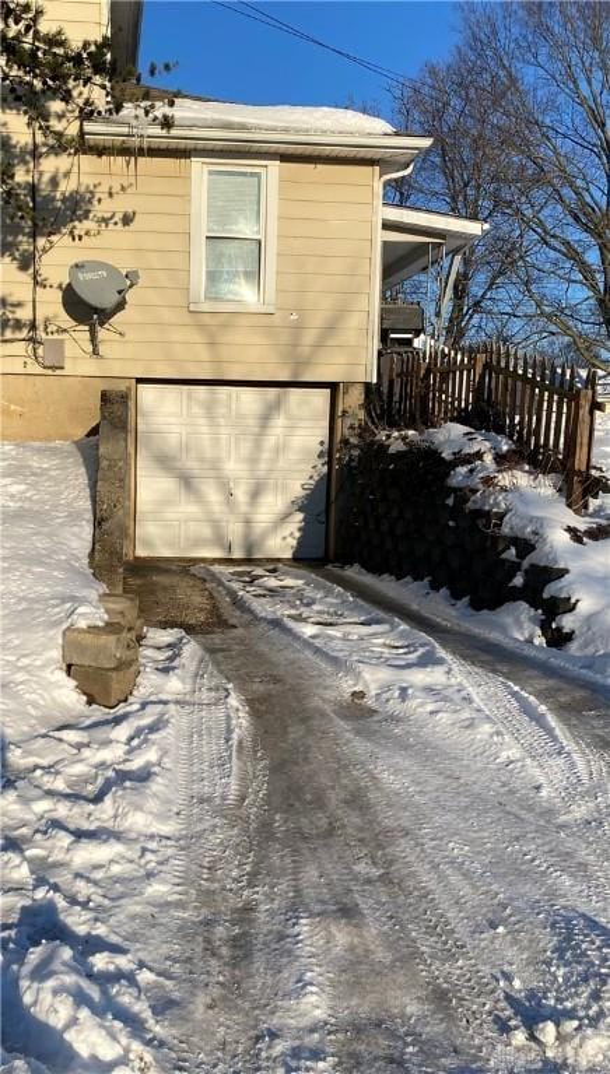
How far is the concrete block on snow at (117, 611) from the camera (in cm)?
562.5
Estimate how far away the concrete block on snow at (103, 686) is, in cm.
480.5
